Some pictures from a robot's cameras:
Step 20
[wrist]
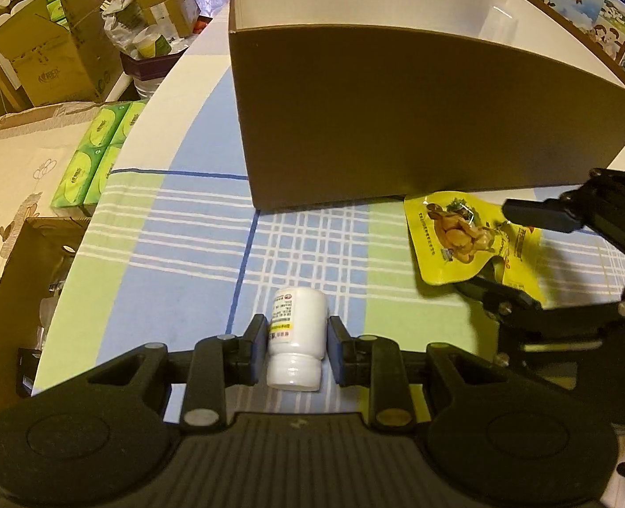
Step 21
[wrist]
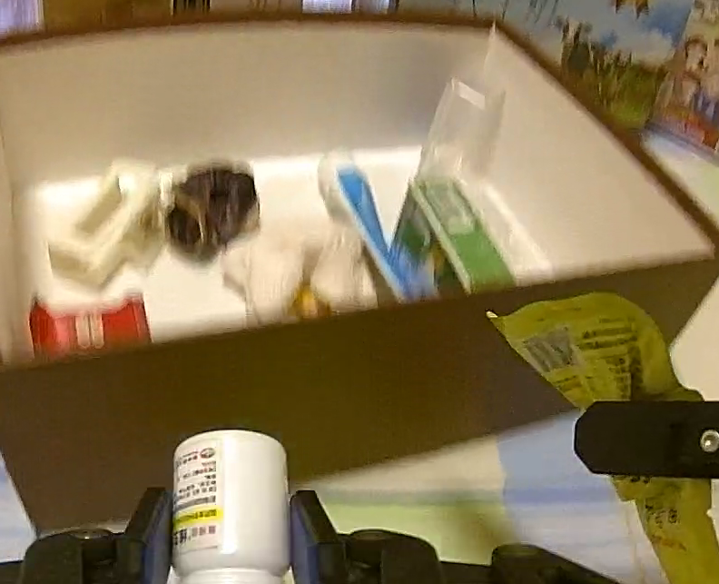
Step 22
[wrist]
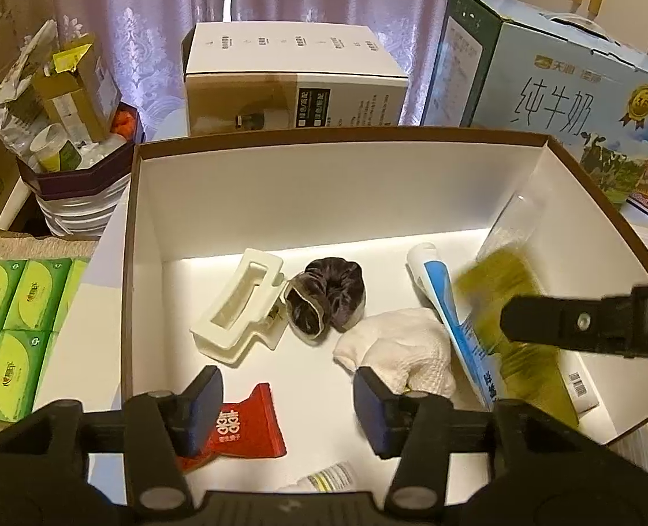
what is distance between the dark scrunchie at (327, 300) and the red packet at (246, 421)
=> 0.101 m
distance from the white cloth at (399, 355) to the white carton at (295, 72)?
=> 0.221 m
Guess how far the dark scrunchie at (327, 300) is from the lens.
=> 0.297 m
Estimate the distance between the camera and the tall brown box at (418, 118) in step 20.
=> 0.152 m
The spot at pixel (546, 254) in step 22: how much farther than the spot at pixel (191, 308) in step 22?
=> 0.053 m
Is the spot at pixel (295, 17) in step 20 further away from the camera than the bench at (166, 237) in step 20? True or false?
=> True
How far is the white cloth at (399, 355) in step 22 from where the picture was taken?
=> 0.246 m
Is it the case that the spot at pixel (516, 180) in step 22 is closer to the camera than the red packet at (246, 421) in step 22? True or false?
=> False
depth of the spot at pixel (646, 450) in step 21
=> 0.141 m
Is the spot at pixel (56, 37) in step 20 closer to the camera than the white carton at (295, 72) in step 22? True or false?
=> False
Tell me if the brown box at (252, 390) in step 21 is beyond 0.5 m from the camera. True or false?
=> False
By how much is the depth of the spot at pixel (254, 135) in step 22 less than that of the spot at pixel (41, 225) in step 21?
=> 0.109 m
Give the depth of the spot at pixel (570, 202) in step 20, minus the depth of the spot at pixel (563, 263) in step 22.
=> -0.205 m
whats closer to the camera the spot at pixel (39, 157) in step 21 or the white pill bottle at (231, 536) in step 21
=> The white pill bottle at (231, 536) in step 21
